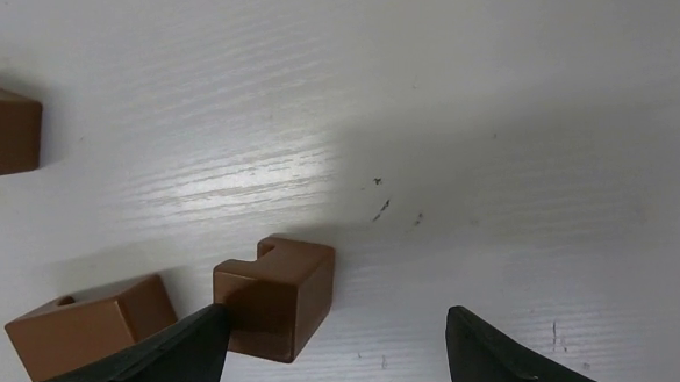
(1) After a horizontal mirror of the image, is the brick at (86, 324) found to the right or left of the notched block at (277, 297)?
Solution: Right.
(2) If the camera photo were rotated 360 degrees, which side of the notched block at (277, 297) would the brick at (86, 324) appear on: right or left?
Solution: Left.
